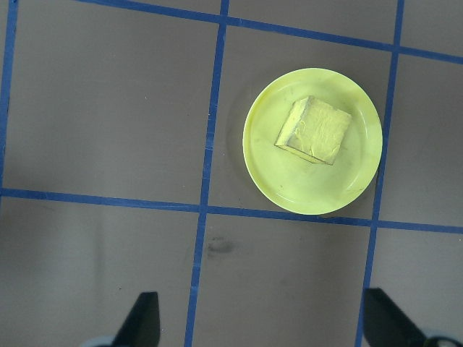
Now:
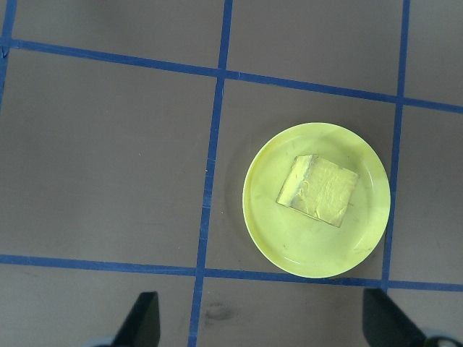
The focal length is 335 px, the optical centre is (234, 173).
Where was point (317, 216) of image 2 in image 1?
[312, 154]
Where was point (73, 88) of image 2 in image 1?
[81, 33]
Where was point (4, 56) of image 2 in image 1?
[15, 1]
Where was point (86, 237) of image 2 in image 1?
[97, 175]
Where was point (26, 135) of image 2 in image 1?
[38, 78]
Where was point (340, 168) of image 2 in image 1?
[334, 109]
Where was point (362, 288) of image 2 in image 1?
[354, 226]
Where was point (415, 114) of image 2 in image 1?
[410, 63]
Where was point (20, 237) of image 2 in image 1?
[37, 174]
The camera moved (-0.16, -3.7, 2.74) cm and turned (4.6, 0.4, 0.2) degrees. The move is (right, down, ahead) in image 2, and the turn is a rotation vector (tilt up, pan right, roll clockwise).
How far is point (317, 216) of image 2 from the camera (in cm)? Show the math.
In image 1: (312, 154)
Lens distortion: small
Without the rotation = (312, 154) rotated by (-4.6, -0.4, -0.2) degrees = (309, 181)
Shift in y = 181 - 216 = -35 px
Pixels from centre = 181 - 173 = 8 px
Depth = (focal length * move down - pixels from centre * move ahead) / shift = (335 * (-3.7) - 8 * 2.74) / (-35) = (-1239.5 - 21.92) / (-35) = -1261.42 / (-35) = 36.0 cm
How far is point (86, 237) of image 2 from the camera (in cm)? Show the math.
In image 1: (97, 175)
Lens distortion: small
Without the rotation = (97, 175) rotated by (-4.6, -0.4, -0.2) degrees = (94, 202)
Shift in y = 202 - 237 = -35 px
Pixels from centre = 202 - 173 = 29 px
Depth = (focal length * move down - pixels from centre * move ahead) / shift = (335 * (-3.7) - 29 * 2.74) / (-35) = (-1239.5 - 79.46) / (-35) = -1318.96 / (-35) = 37.7 cm
